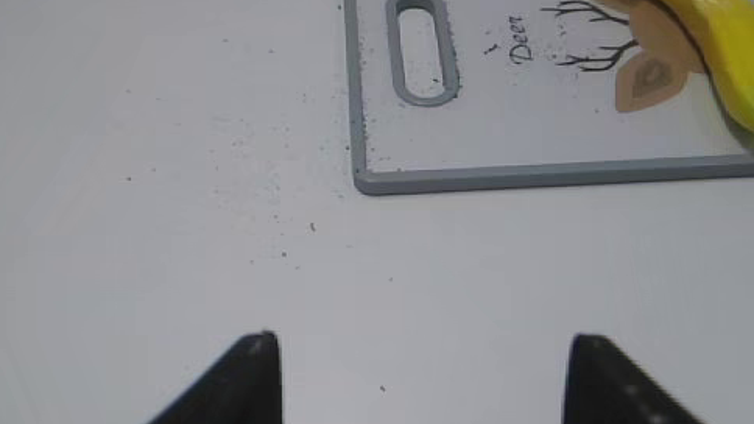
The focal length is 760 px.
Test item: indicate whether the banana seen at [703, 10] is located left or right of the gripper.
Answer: right
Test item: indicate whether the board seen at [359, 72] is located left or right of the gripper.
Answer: left
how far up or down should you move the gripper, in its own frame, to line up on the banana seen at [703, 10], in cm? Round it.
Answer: up by 1
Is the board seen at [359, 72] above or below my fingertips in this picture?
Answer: above
